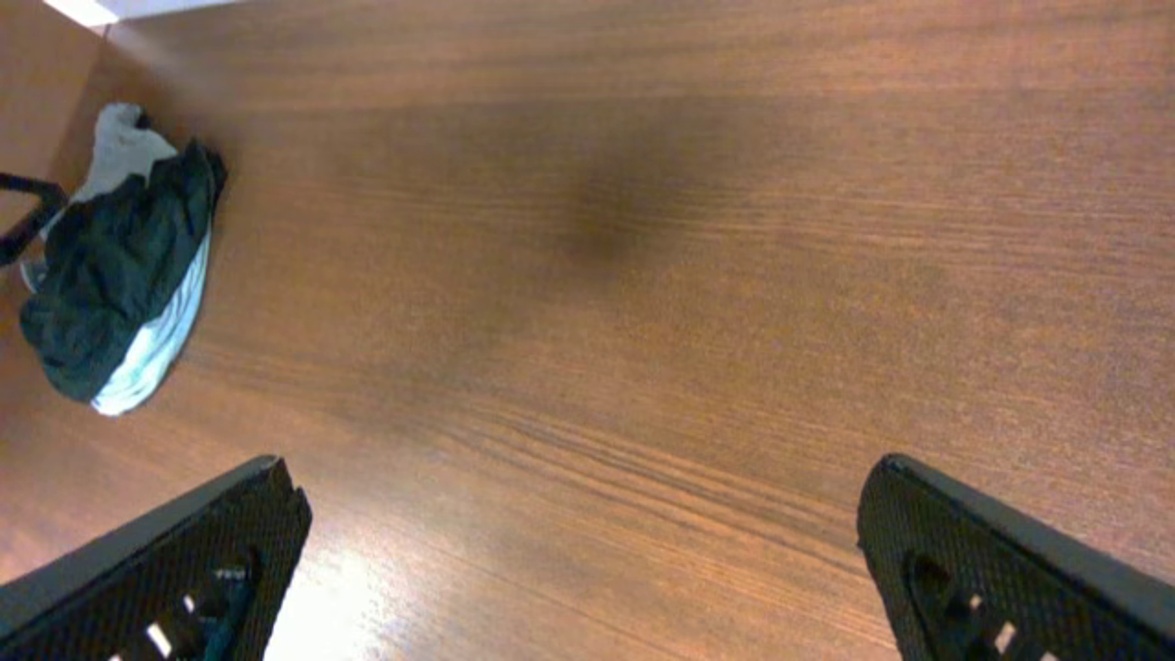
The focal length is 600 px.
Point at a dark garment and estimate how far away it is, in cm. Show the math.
Location: (129, 235)
Edges: (46, 369), (180, 154)
Size in pixels = sqrt((180 - 46)^2 + (369 - 154)^2) = 253 px
Real size ≈ 25.1 cm
Distance = focal length * real size / size in pixels = 600 * 25.1 / 253 = 59.5 cm
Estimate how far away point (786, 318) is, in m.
0.344
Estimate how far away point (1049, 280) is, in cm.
29.4
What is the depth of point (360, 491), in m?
0.440
